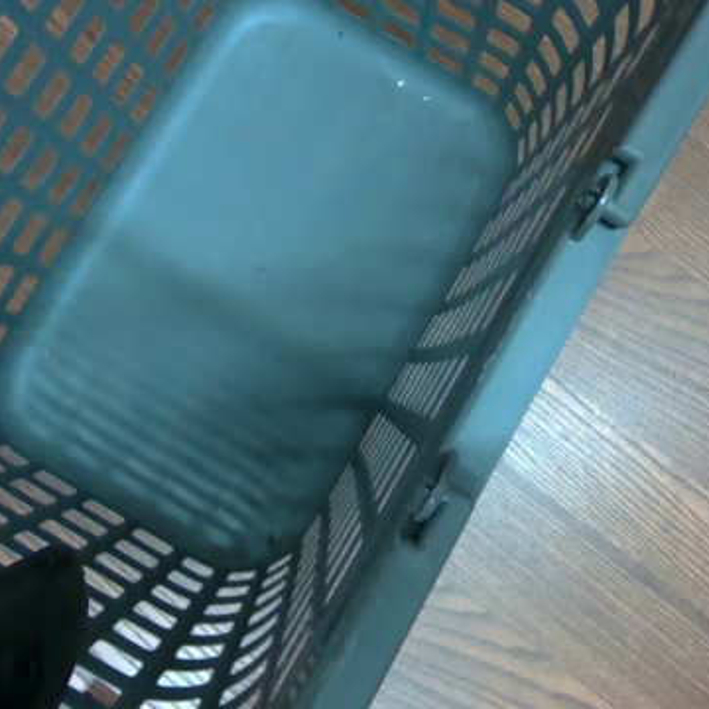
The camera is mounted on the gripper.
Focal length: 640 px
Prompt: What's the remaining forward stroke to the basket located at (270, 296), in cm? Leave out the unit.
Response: 34.0

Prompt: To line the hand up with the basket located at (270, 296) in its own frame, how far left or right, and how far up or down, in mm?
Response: left by 96 / down by 83

